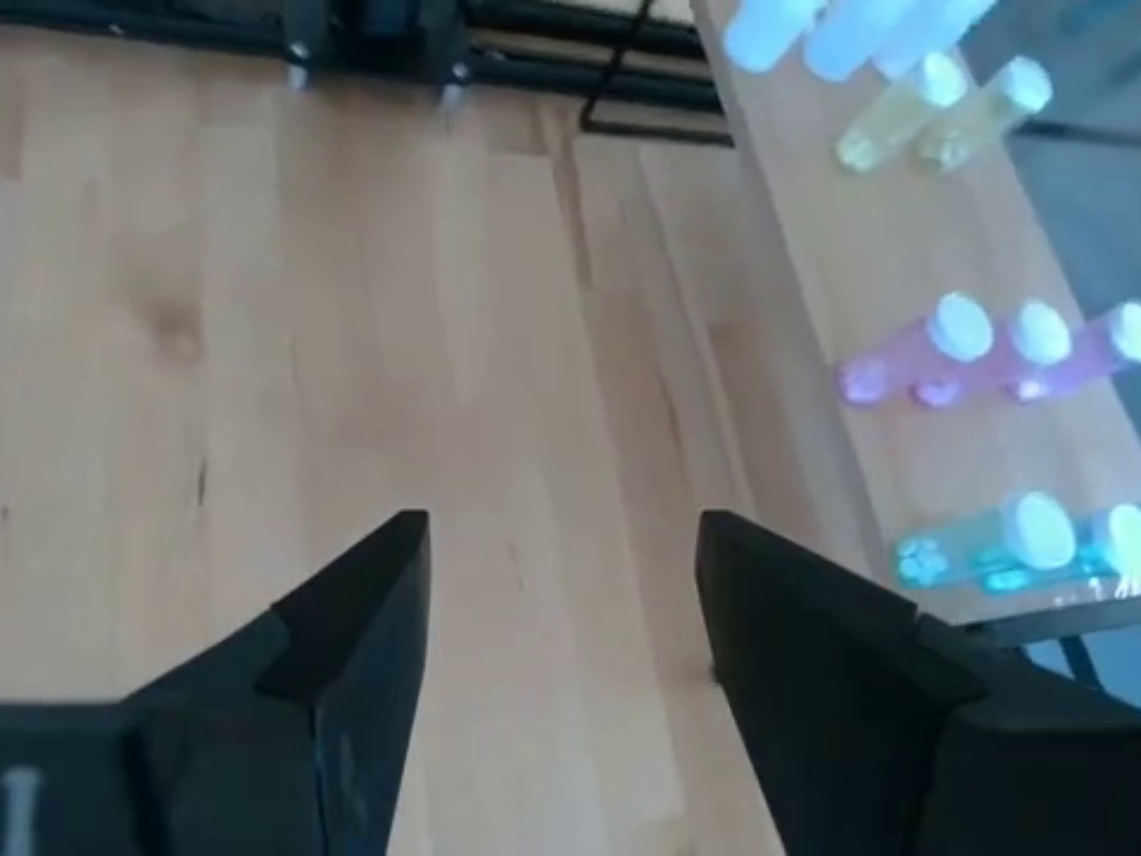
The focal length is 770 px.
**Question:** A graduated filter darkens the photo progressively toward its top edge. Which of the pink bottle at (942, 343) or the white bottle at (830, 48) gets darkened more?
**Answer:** The white bottle.

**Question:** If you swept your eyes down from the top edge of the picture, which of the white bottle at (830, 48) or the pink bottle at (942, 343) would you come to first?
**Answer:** The white bottle.

